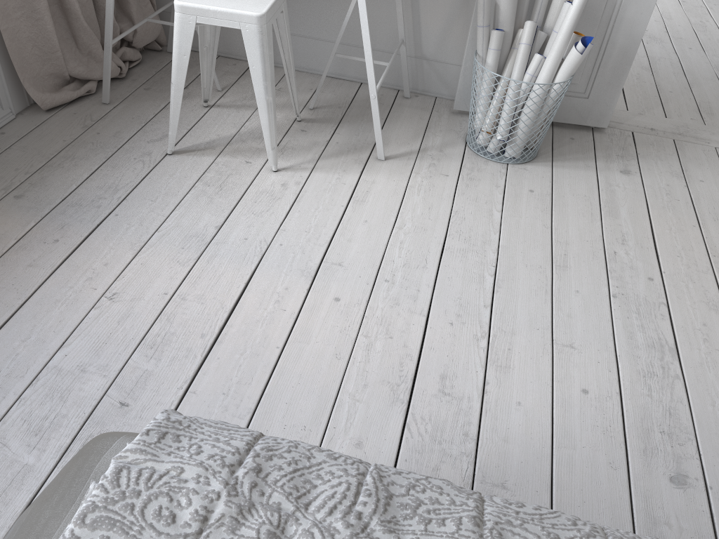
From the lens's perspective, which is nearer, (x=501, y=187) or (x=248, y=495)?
(x=248, y=495)

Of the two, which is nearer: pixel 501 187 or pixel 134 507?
pixel 134 507

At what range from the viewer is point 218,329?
164 cm

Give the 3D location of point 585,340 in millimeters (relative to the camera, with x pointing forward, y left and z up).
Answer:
(1732, -630, -204)

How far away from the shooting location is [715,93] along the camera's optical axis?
313 cm

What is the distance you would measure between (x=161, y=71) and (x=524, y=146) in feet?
5.26

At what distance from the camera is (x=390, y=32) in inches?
106

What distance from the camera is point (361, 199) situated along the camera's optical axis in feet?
7.05

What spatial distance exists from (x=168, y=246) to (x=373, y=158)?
0.87m

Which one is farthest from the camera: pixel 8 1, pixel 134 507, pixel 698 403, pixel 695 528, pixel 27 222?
pixel 8 1

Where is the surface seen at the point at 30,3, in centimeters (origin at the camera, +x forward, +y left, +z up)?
(217, 115, 92)

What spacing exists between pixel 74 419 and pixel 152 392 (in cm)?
17

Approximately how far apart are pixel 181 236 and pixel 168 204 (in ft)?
0.58

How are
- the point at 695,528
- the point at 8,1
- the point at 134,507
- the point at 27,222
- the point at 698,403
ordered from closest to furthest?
the point at 134,507 → the point at 695,528 → the point at 698,403 → the point at 27,222 → the point at 8,1

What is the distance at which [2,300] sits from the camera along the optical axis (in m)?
1.64

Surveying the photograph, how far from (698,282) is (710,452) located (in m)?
0.67

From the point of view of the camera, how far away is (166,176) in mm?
2148

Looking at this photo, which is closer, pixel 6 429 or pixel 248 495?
pixel 248 495

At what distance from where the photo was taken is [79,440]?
136 cm

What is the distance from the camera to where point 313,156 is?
2332mm

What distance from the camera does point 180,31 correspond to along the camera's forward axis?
6.54 ft

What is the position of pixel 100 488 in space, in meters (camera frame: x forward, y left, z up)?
(0.66, 0.28, -0.24)

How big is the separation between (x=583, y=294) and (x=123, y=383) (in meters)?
1.32
